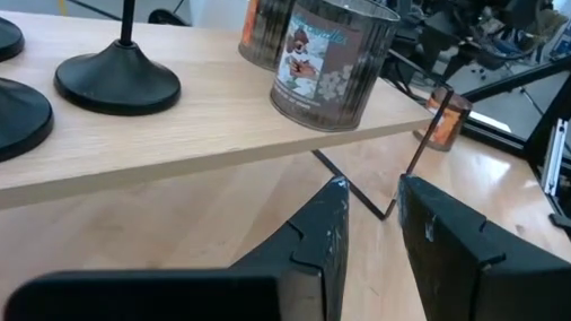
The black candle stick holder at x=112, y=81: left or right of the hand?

left

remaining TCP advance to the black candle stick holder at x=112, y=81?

around 4.3 in

